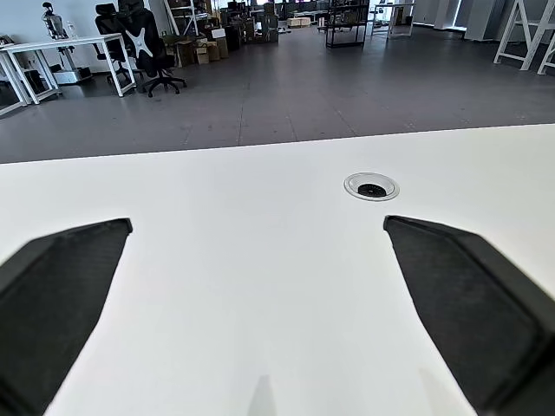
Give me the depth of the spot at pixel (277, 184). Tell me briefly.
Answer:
From where the picture was taken, the spot at pixel (277, 184) is about 36 cm away.
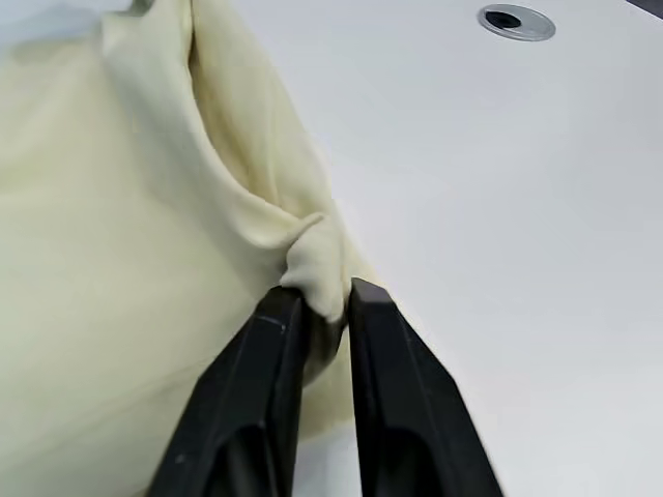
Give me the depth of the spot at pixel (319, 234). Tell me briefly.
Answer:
From where the picture was taken, the spot at pixel (319, 234) is about 10 cm away.
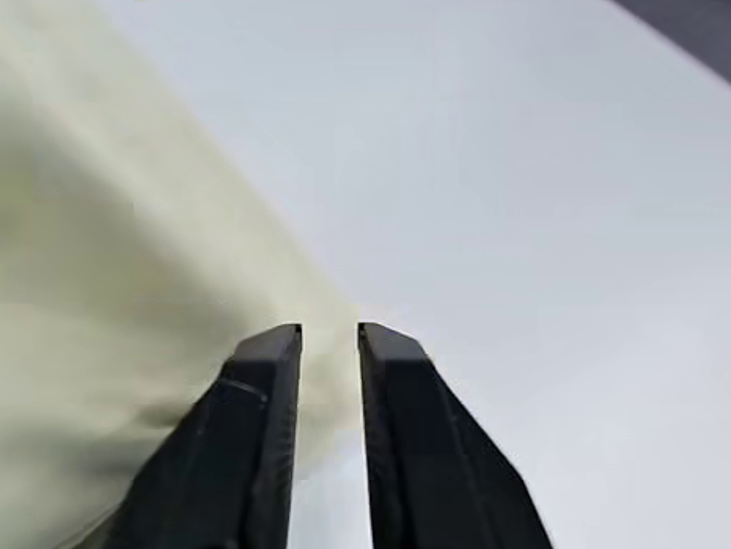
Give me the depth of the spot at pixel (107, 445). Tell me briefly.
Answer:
From where the picture was taken, the spot at pixel (107, 445) is about 9 cm away.
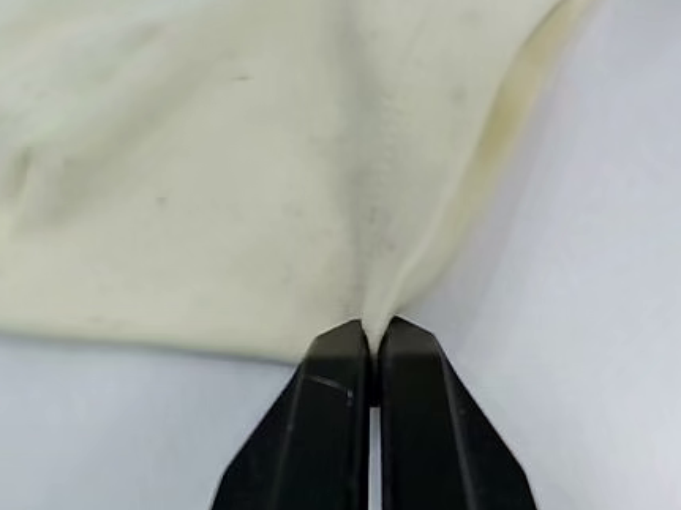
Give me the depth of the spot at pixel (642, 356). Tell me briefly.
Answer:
From where the picture was taken, the spot at pixel (642, 356) is about 9 cm away.
